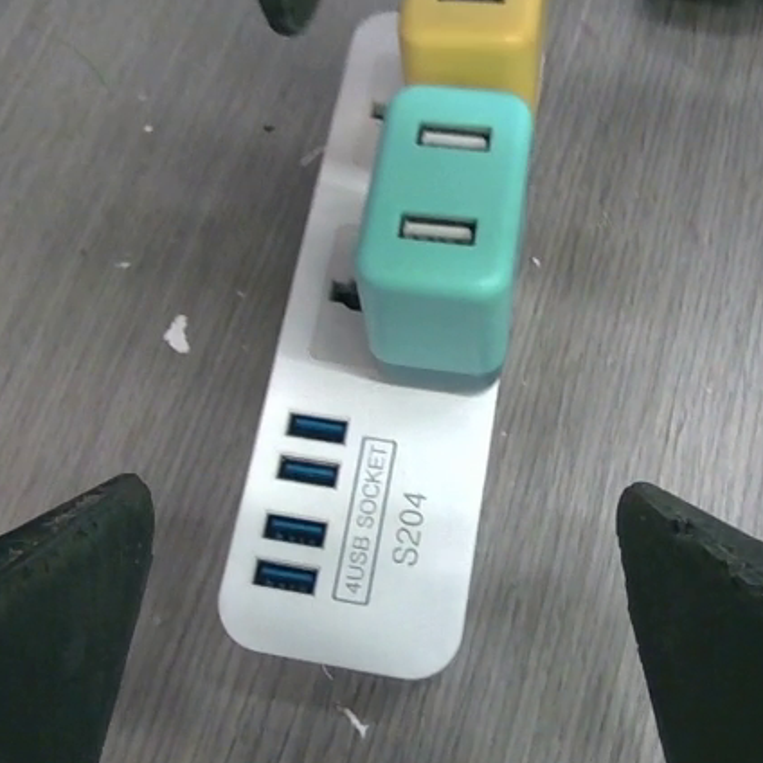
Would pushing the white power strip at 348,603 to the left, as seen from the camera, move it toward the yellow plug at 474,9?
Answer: No
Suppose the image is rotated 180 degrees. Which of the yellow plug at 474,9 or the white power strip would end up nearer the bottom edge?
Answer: The yellow plug
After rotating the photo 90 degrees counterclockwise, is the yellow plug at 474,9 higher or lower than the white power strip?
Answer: Higher
